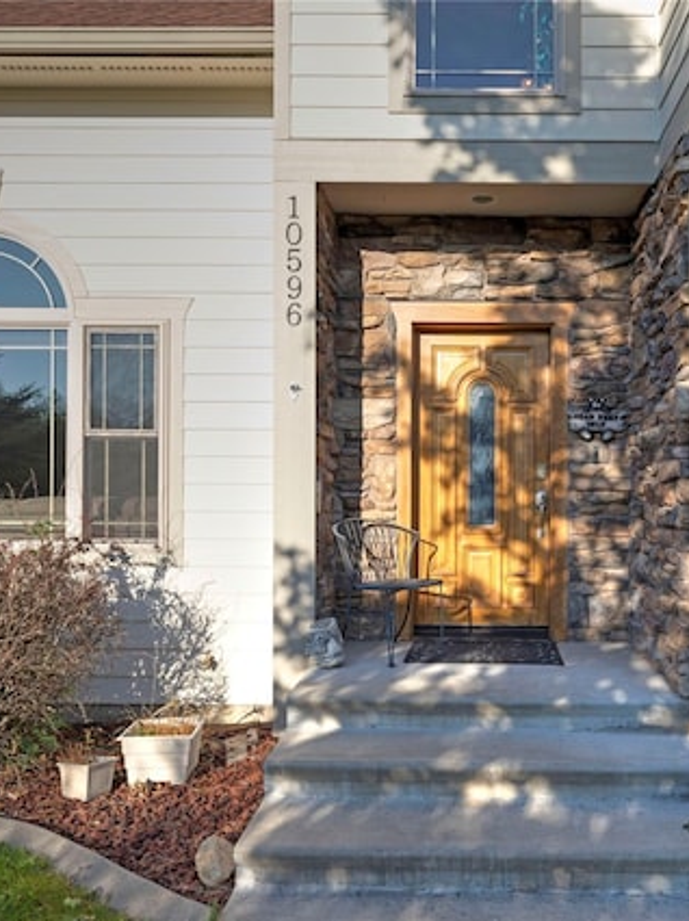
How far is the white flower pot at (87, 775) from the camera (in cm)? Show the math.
Endpoints: (56, 765), (117, 765)
Real size ≈ 26.7 cm
Size in pixels = 117 - 56 = 61 px
Focal length ≈ 790 px
Distance from the camera = focal length · real size / size in pixels = 790 · 26.7 / 61 = 345.8 cm
